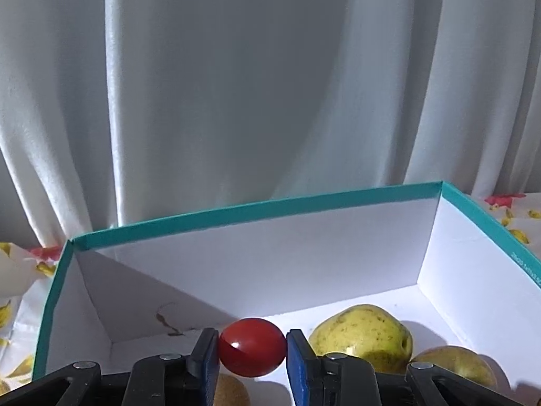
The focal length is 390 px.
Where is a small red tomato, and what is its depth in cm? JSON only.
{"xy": [253, 346], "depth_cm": 13.4}
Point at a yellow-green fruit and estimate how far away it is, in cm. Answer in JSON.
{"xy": [367, 332], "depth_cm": 23.4}
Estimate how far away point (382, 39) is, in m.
0.34
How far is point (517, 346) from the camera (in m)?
0.22
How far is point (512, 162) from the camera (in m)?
0.46
